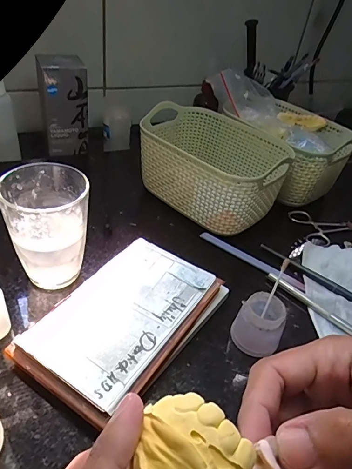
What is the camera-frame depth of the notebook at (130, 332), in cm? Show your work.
Opposite edges: (175, 256), (53, 395)
Actual size across the view ≈ 14.8 cm
Size in the image = √((175 - 53)² + (395 - 256)²) = 185 px
Focal length ≈ 370 px
Distance from the camera = focal length × actual size / size in the image = 370 × 14.8 / 185 = 29.6 cm
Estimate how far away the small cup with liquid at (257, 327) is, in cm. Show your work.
Opposite edges: (275, 296), (245, 354)
Actual size across the view ≈ 5.3 cm
Size in the image = √((275 - 245)² + (354 - 296)²) = 65 px
Distance from the camera = focal length × actual size / size in the image = 370 × 5.3 / 65 = 30.2 cm
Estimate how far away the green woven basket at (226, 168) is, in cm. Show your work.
Opposite edges: (139, 124), (278, 193)
Actual size across the view ≈ 18.7 cm
Size in the image = √((278 - 139)² + (193 - 124)²) = 155 px
Distance from the camera = focal length × actual size / size in the image = 370 × 18.7 / 155 = 44.6 cm
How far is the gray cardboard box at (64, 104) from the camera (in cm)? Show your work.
Opposite edges: (60, 55), (69, 155)
Actual size across the view ≈ 13.5 cm
Size in the image = √((69 - 60)² + (155 - 55)²) = 100 px
Distance from the camera = focal length × actual size / size in the image = 370 × 13.5 / 100 = 50.0 cm
